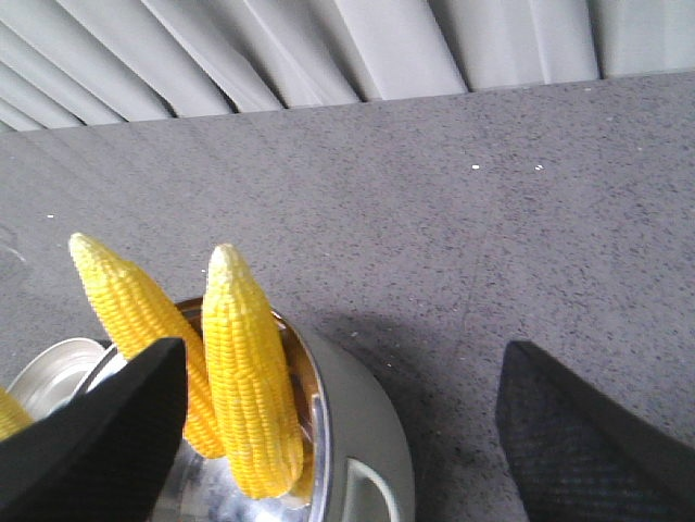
If you stretched a string from the spot at (383, 313) straight to the spot at (405, 126), how long would it be? 0.214 metres.
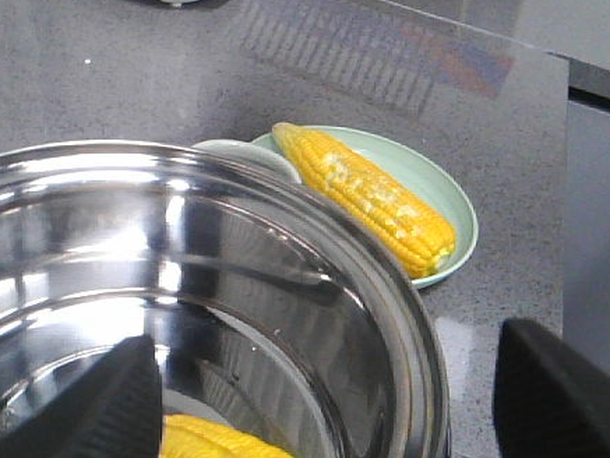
If you stretched a string from the spot at (173, 330) straight to the spot at (239, 221), how long would it be? 0.069 metres.
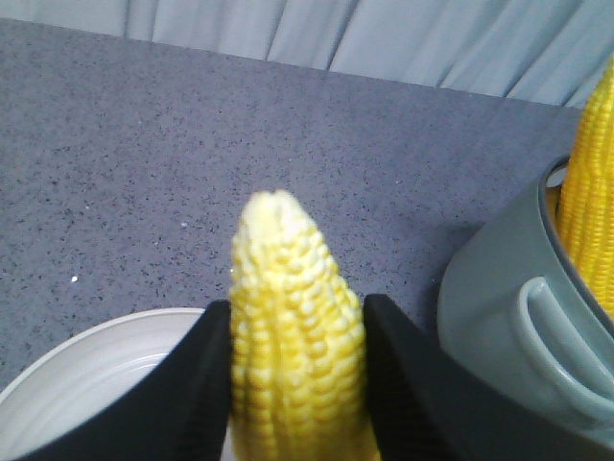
If you stretched a string from the spot at (400, 117) straight to the spot at (219, 160), how long would it be? 0.262 metres.
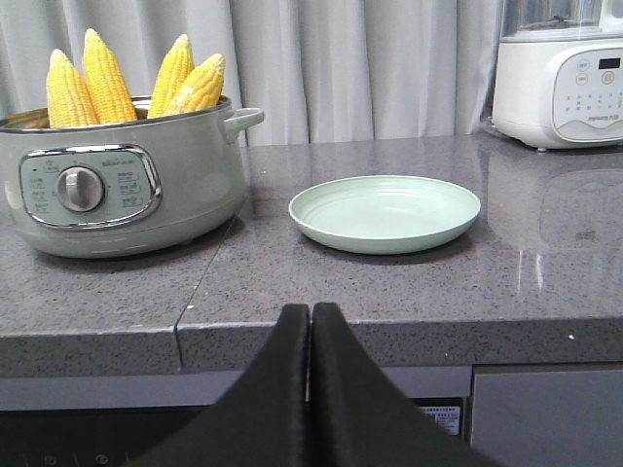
If you stretched a string from the spot at (158, 365) straight to the spot at (552, 440), how long would it be? 0.322 metres.
